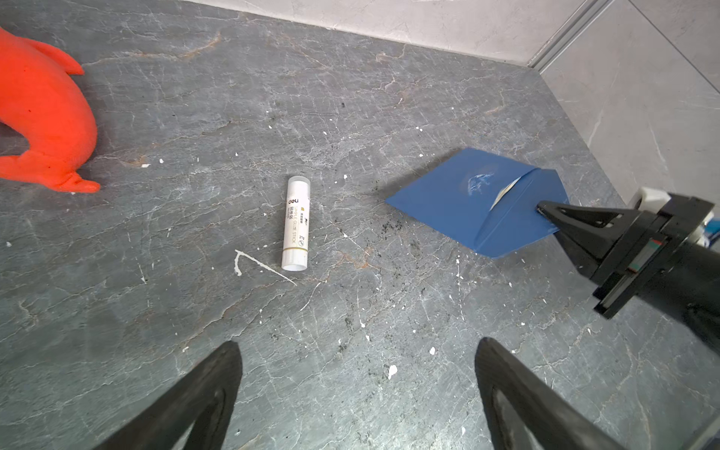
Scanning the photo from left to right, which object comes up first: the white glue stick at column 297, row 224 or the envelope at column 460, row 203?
the white glue stick
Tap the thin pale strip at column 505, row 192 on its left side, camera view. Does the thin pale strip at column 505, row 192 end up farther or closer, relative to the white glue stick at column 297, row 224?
farther
